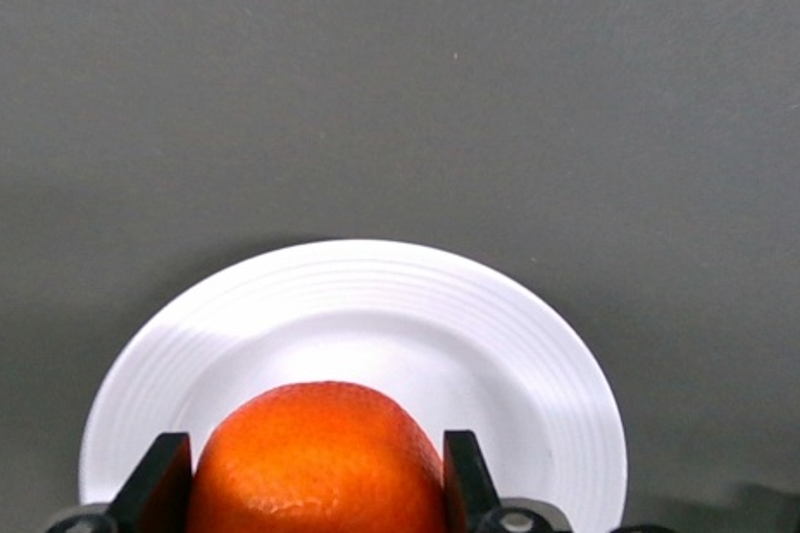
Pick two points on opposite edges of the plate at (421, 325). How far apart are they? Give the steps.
Physical size ≈ 19.2 cm
Edge pixels: (116, 361), (614, 404)
Apparent size = √((614 - 116)² + (404 - 361)²) = 500 px
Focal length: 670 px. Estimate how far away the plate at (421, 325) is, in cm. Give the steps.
Depth = focal length · physical size / apparent size = 670 · 19.2 / 500 = 25.7 cm
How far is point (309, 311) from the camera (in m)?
0.254
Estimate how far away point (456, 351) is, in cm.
26.9
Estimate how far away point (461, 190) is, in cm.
27.2
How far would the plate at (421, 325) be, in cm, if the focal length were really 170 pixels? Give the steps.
Depth = focal length · physical size / apparent size = 170 · 19.2 / 500 = 6.5 cm
